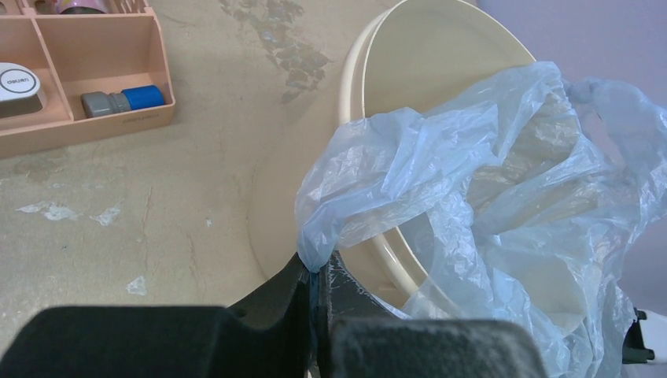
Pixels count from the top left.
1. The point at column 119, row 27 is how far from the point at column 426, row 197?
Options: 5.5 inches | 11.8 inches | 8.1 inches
11.8 inches
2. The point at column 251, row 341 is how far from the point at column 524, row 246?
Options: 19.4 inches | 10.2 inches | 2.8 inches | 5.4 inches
10.2 inches
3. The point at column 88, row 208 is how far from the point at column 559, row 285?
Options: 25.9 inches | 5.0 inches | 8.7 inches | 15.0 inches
15.0 inches
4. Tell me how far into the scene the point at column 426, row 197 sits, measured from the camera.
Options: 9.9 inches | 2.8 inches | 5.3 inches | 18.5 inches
5.3 inches
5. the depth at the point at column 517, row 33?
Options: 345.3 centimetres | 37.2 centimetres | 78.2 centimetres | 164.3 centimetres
78.2 centimetres
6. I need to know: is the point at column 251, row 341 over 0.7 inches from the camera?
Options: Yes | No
Yes
